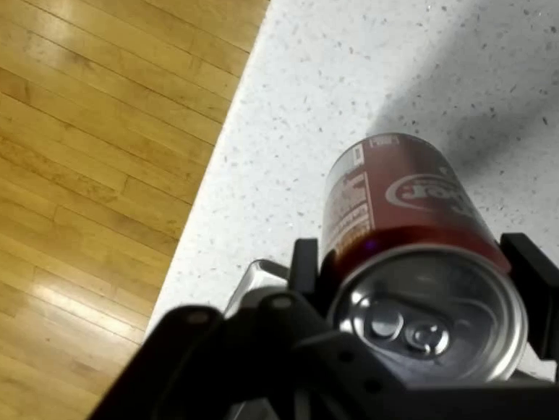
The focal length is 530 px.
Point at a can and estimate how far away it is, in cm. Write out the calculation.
Location: (428, 303)
Edges: (331, 268), (500, 251)
Size in pixels = sqrt((500 - 331)^2 + (268 - 251)^2) = 170 px
Physical size ≈ 4.5 cm
Depth = focal length * physical size / size in pixels = 530 * 4.5 / 170 = 14.0 cm
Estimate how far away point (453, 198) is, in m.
0.16
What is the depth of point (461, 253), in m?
0.14
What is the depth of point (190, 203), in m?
1.29
